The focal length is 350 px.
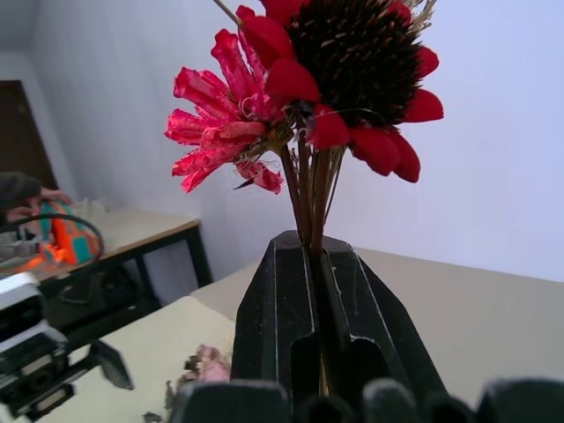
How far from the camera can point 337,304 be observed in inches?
2.55

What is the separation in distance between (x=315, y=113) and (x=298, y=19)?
21mm

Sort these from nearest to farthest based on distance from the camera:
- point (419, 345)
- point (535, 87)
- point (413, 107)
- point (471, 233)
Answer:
point (419, 345), point (413, 107), point (535, 87), point (471, 233)

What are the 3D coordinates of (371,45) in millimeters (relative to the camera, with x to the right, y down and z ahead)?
(20, -36, 75)

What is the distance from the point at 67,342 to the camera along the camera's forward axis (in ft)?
0.961

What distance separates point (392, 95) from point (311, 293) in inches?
1.87

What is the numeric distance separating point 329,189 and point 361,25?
0.037 metres

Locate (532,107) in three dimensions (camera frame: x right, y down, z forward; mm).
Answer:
(385, -157, 519)

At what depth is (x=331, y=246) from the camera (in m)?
0.082

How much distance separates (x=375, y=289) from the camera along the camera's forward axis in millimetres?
69

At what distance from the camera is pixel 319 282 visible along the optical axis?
74 mm

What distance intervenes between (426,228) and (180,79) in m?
0.706

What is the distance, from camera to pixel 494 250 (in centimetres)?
62.4

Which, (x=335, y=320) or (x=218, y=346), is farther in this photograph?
(x=218, y=346)

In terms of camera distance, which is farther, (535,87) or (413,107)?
(535,87)

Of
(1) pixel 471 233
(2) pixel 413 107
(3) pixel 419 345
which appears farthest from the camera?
(1) pixel 471 233

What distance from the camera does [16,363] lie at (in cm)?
26.1

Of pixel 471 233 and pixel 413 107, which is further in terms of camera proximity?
pixel 471 233

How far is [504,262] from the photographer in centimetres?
61.6

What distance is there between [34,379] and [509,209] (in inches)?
26.71

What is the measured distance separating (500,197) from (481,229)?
0.070m

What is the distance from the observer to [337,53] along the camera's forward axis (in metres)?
0.075

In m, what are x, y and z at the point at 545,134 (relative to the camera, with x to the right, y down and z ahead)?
(0.402, -0.115, 0.518)
